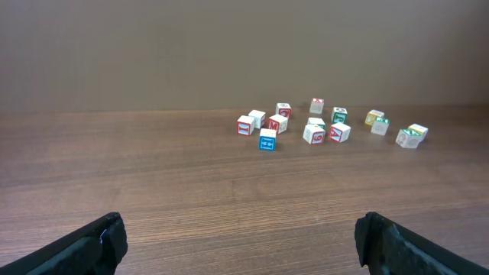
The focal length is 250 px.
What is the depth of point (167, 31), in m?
0.52
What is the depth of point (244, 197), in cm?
35.9
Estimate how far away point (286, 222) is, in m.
0.32
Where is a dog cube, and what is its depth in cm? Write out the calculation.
Position in the image: (340, 129)
Endpoints: (329, 129), (349, 135)
Size in pixels = sqrt((349 - 329)^2 + (135 - 129)^2) = 21 px
Physical size ≈ 4.2 cm
Depth = focal length * physical size / size in pixels = 250 * 4.2 / 21 = 50.0 cm
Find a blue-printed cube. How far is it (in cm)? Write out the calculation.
Position in the image: (267, 133)
Endpoints: (267, 149), (268, 129)
Size in pixels = sqrt((268 - 267)^2 + (149 - 129)^2) = 20 px
Physical size ≈ 3.9 cm
Depth = focal length * physical size / size in pixels = 250 * 3.9 / 20 = 48.8 cm
